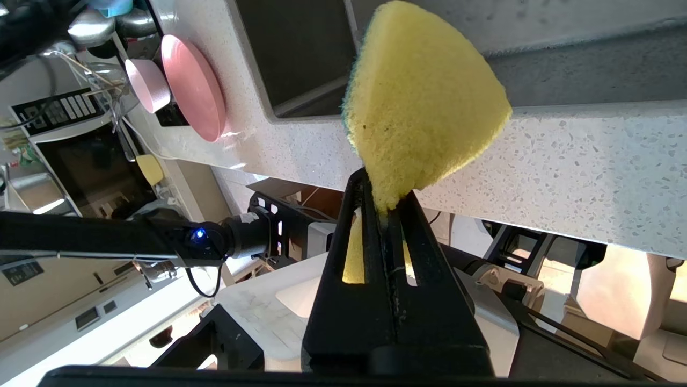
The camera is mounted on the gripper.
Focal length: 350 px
How far does the spot at (254, 287) lie from the point of view of this shot?
a) 27.7 cm
b) 39.9 cm
c) 57.3 cm
b
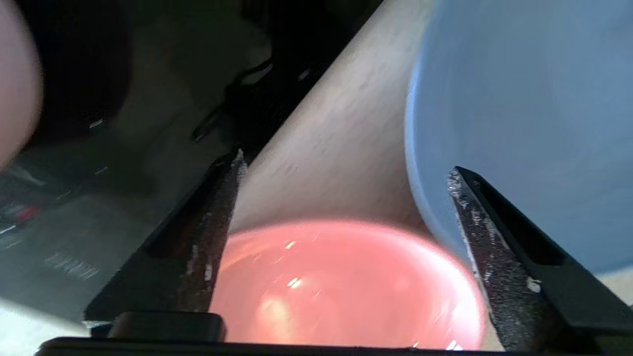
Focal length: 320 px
How far does the spot at (562, 171) lie from the point of view of this shot?
a) 18.1 cm
b) 12.5 cm
a
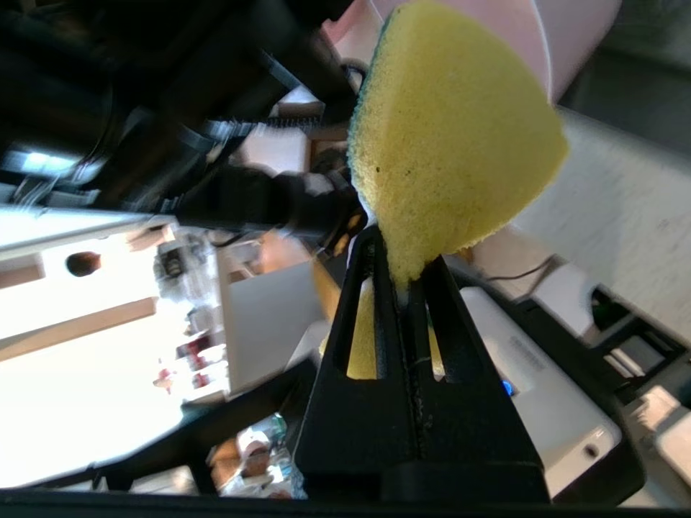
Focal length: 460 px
How far does the spot at (544, 336) lie from the point of view of this shot?
a) 210.1 cm
b) 440.2 cm
c) 100.3 cm
d) 47.9 cm
d
